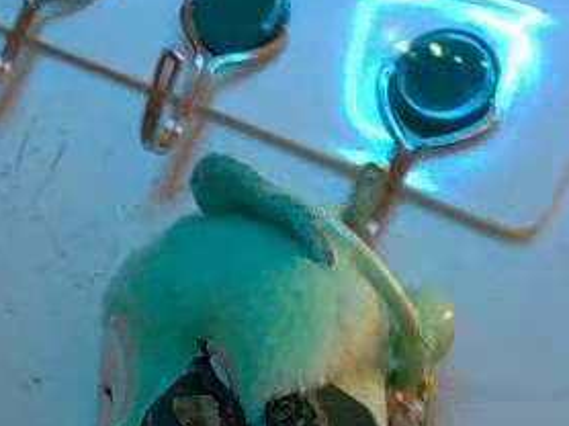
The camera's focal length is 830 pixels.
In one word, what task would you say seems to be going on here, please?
Hanging
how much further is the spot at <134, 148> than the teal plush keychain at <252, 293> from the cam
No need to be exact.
71 mm.
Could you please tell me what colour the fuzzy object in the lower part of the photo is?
It is a teal green colour.
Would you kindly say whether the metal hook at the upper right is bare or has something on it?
The hook at the upper right is bare.
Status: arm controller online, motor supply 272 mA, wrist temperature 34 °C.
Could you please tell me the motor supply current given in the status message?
272 mA
